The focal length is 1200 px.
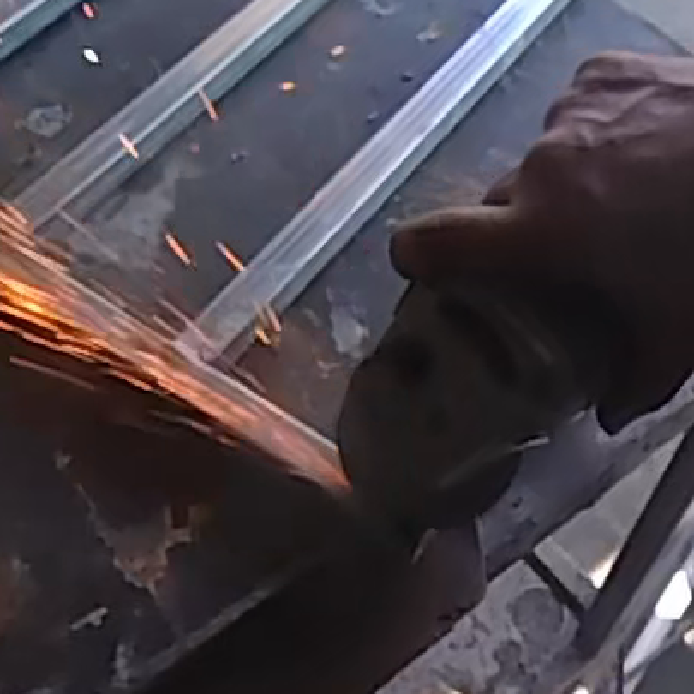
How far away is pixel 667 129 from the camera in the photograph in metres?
0.377

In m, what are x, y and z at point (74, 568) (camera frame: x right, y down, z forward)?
(-0.108, 0.088, 0.478)

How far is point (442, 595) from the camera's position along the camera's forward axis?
0.493 metres

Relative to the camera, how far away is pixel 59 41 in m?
0.645

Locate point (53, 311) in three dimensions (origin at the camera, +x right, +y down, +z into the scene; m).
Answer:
(-0.127, -0.016, 0.516)

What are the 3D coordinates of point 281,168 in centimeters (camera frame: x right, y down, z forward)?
(-3.4, -9.2, 61.4)

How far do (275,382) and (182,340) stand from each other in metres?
0.046

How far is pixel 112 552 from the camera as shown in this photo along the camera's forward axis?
0.483 meters

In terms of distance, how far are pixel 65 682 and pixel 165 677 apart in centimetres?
3.7

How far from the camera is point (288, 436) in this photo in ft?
1.610

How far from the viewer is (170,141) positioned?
59.5 centimetres

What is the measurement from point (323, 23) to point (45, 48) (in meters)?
0.158

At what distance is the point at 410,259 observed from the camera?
414mm

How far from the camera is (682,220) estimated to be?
36.9 cm

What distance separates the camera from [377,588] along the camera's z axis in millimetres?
486
